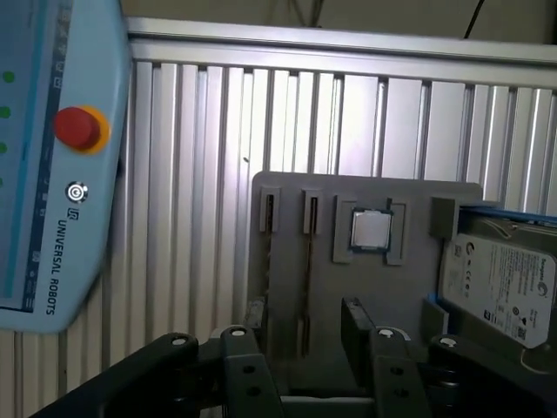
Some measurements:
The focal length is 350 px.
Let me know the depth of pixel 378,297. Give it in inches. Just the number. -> 12.2
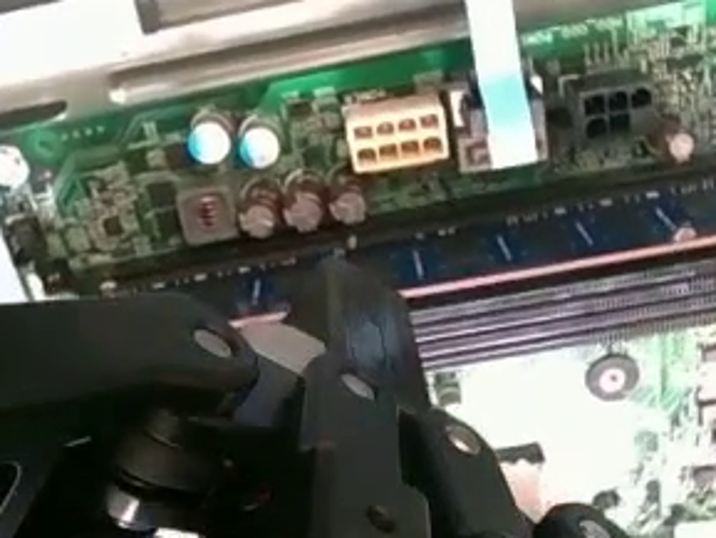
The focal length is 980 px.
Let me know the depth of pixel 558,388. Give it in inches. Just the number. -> 8.8
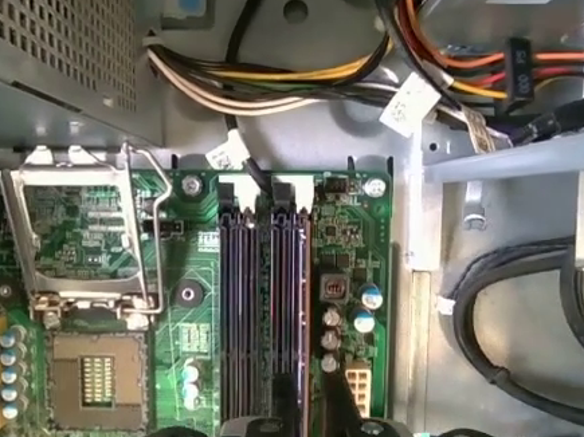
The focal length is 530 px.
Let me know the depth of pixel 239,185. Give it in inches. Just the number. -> 7.6
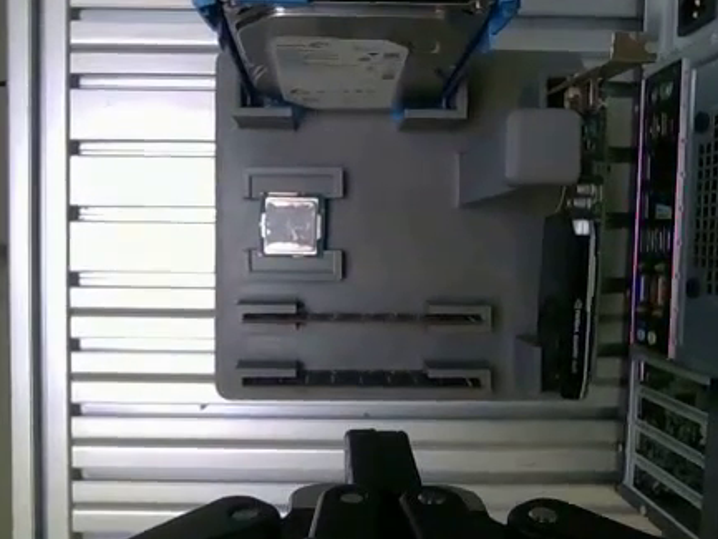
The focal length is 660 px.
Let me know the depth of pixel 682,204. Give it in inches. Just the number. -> 13.6
